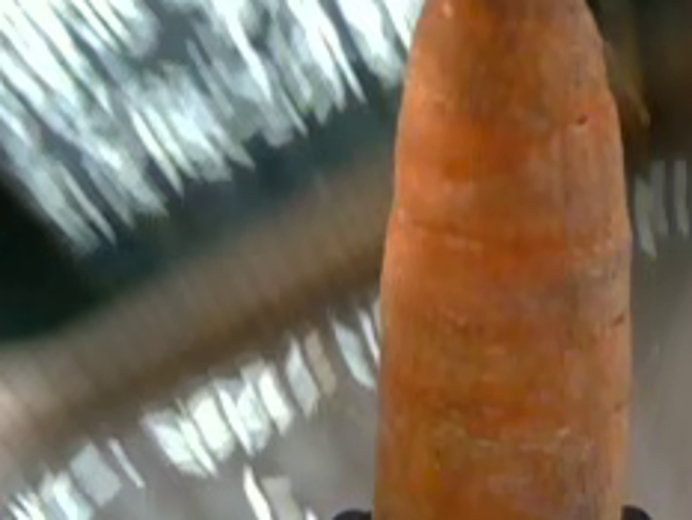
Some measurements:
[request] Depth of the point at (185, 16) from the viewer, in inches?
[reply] 7.4
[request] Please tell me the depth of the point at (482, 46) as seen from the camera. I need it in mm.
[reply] 74
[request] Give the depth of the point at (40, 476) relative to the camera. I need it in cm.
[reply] 21.1
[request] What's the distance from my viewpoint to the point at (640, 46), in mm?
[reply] 204
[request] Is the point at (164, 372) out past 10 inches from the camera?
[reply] No.
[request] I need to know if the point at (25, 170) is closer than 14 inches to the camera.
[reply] Yes.
